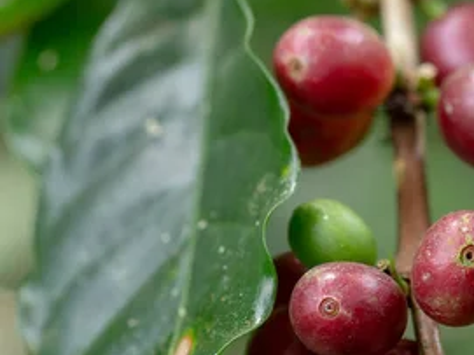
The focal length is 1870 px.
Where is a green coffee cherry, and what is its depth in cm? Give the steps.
Location: (329, 235)
Edges: (289, 222), (375, 247)
Size in the image = √((375 − 289)² + (247 − 222)²) = 90 px
True size ≈ 1.2 cm
Depth = focal length × true size ÷ size in the image = 1870 × 1.2 ÷ 90 = 24.9 cm
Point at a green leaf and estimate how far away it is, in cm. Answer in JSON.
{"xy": [153, 224], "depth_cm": 29.5}
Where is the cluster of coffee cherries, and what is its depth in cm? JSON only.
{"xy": [368, 291], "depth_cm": 23.9}
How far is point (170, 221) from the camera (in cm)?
29.3
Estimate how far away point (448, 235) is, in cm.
23.7
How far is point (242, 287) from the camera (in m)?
0.261
